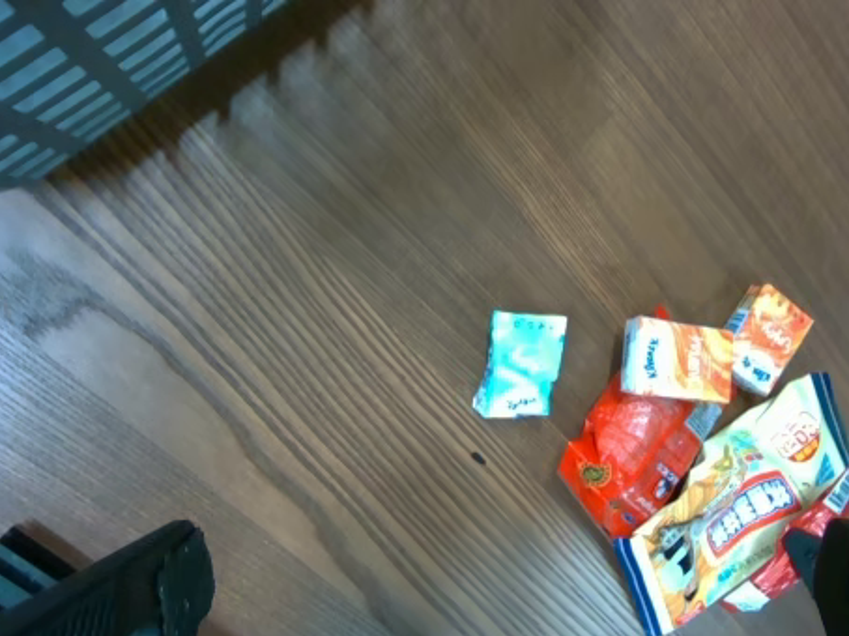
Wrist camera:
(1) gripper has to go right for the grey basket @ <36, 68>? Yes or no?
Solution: No
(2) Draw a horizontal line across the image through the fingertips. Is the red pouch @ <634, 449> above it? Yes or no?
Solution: Yes
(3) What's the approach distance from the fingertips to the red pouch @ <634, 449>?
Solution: 28.2 cm
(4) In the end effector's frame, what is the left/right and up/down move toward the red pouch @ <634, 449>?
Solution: 8.6 cm to the right / 18.8 cm down
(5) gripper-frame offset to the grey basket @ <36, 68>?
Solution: 16.2 cm to the left / 6.5 cm up / 15.3 cm forward
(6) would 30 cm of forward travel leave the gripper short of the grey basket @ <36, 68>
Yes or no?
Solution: No
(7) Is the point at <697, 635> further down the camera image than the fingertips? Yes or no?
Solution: Yes
